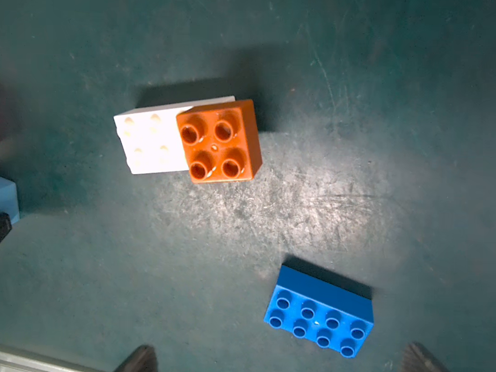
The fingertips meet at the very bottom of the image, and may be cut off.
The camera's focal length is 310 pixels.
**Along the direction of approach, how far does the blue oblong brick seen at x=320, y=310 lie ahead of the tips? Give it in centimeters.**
~7.9 centimeters

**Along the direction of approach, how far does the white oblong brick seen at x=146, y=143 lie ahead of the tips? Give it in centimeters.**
~10.0 centimeters

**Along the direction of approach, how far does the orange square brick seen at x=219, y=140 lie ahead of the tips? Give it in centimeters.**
~6.9 centimeters

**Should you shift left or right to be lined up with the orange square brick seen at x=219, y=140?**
Left

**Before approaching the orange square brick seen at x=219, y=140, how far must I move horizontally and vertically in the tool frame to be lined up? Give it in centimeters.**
Left: 2.3 centimeters / up: 4.6 centimeters

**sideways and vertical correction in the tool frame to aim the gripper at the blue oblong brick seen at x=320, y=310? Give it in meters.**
Right: 0.031 meters / down: 0.060 meters

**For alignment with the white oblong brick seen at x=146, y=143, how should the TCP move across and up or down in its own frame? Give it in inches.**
Left: 2.7 inches / up: 1.4 inches

